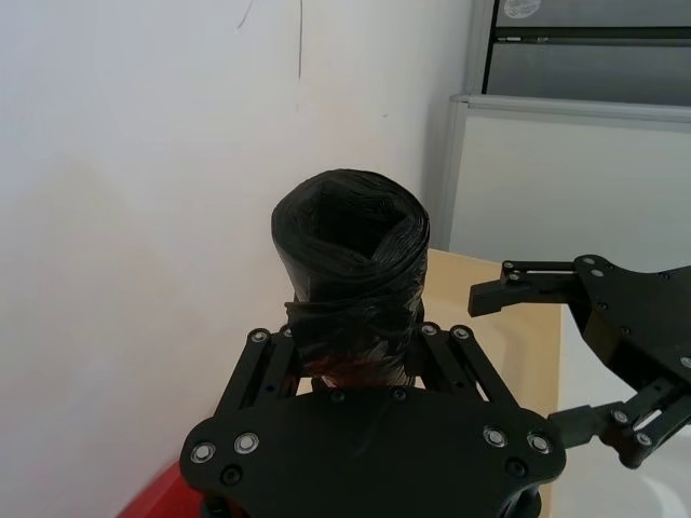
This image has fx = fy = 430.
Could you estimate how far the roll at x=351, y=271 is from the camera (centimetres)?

12.1 centimetres.

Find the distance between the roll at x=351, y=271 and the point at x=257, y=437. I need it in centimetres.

5.5 centimetres.

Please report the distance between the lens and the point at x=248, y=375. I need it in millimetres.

147 millimetres.

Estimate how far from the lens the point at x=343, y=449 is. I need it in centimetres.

11.9 centimetres.

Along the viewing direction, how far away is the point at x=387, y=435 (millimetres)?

123 millimetres.

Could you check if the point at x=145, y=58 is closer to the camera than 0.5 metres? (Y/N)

Y.

